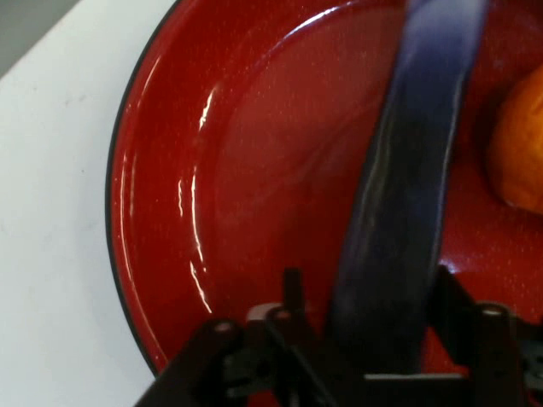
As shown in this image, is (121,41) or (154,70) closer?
(154,70)

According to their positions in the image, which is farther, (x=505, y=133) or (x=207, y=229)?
(x=207, y=229)

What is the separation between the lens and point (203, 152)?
0.774ft

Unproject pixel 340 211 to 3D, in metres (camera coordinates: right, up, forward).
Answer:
(0.031, -0.003, 0.230)

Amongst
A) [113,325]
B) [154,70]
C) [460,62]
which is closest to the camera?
[460,62]

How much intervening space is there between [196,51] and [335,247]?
0.103 meters

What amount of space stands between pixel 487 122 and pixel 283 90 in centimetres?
9.0

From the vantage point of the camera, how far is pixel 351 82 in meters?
0.235

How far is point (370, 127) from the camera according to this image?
0.758 feet

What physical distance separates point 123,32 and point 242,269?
0.130m

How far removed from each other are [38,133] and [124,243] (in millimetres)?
93

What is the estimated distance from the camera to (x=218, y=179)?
0.237 m

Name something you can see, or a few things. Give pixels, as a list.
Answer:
- purple eggplant [399, 222]

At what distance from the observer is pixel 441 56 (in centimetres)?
17.7

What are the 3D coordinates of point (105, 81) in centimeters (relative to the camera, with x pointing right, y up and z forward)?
(-8.1, 6.0, 25.4)

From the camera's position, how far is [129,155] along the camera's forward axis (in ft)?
0.679

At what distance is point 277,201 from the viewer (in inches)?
9.21

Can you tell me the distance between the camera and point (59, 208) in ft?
0.822
